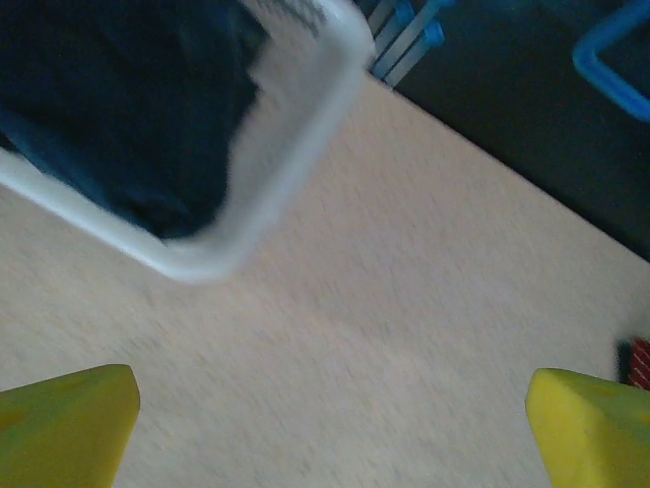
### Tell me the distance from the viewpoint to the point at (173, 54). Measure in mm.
around 293 mm

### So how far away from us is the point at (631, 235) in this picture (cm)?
around 57.6 cm

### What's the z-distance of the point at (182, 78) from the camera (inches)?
around 11.9 in

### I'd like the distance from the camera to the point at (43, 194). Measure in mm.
around 209 mm

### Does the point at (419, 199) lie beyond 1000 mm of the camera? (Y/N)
N

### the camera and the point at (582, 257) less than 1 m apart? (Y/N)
Y

